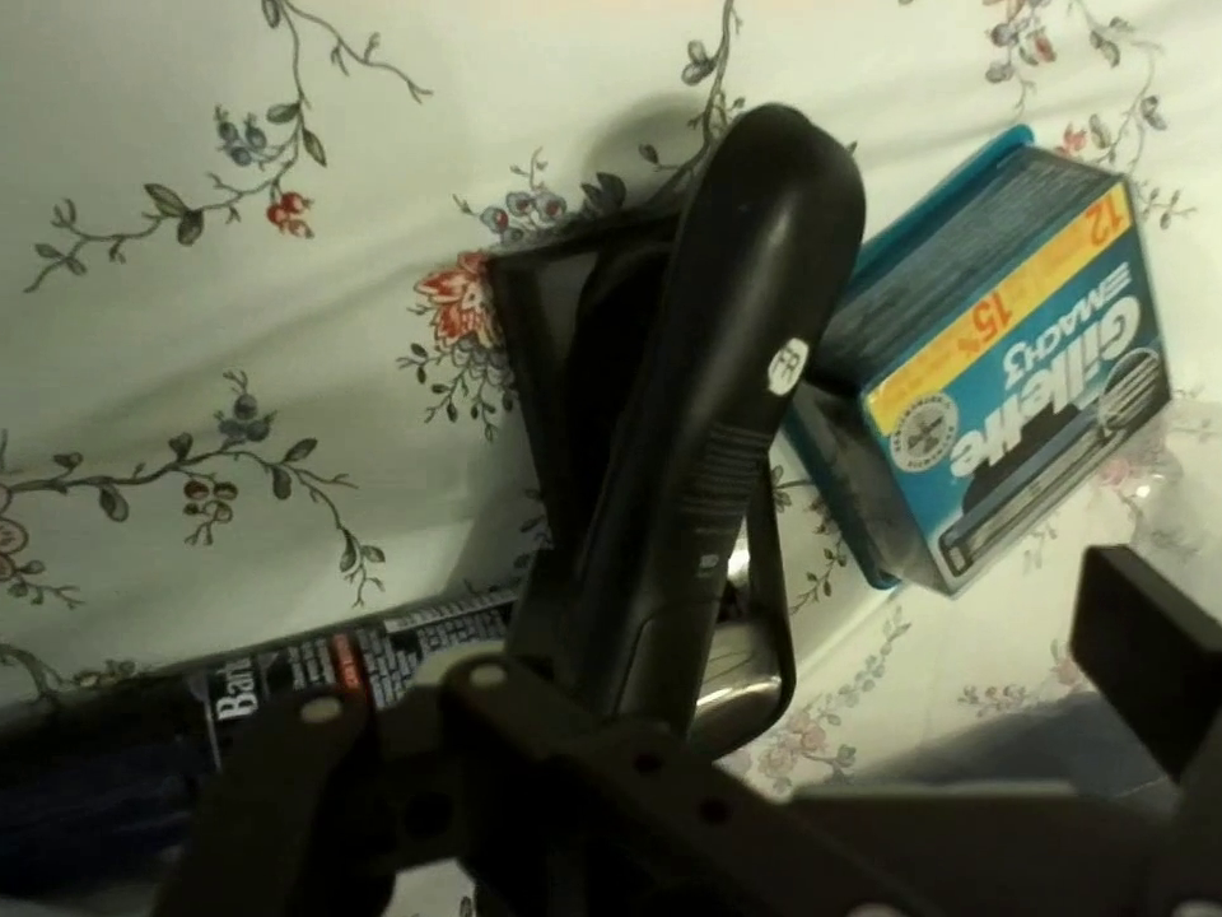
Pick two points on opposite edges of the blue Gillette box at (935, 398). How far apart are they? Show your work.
Physical span ≈ 10.5 cm
Edge pixels: (825, 497), (1136, 220)
Span in the image = √((1136 - 825)² + (497 - 220)²) = 416 px
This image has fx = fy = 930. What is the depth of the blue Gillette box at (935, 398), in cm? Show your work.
Depth = focal length · physical span / span in the image = 930 · 10.5 / 416 = 23.5 cm
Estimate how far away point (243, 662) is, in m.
0.21
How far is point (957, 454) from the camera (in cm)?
23.7
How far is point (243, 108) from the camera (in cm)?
17.6
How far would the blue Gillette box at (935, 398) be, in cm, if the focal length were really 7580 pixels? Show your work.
Depth = focal length · physical span / span in the image = 7580 · 10.5 / 416 = 191.3 cm
